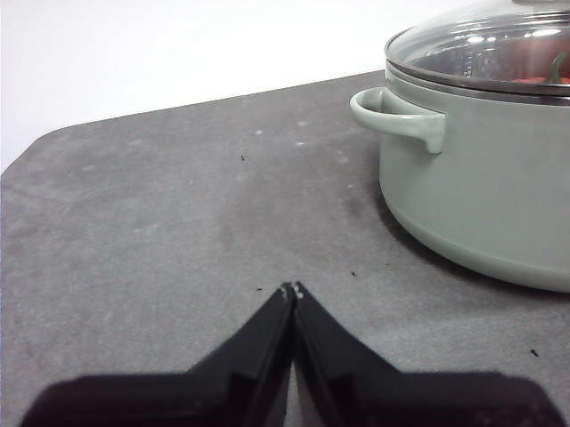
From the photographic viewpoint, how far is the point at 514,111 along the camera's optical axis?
20.5 centimetres

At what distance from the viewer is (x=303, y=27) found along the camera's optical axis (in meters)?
0.718

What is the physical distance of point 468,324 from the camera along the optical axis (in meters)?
0.256

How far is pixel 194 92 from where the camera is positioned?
74.1 centimetres

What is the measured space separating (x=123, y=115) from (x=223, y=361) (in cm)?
75.0

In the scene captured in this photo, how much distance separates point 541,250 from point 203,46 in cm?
63.9

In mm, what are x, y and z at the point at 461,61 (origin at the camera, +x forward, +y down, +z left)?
(354, -133, -148)

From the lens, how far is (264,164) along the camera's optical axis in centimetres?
49.4

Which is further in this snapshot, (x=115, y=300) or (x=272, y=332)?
(x=115, y=300)

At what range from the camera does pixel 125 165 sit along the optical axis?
543 mm

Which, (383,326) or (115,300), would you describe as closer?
(383,326)

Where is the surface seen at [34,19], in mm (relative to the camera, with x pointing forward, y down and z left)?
(642, -311, 409)

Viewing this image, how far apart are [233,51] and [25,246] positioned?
47.8 centimetres

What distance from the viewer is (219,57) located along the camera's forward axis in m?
0.719

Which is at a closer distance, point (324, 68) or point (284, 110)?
point (284, 110)

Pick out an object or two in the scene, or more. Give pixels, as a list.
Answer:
- pumpkin [534, 79]

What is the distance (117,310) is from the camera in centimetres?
31.0

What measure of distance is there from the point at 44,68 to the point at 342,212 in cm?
60.1
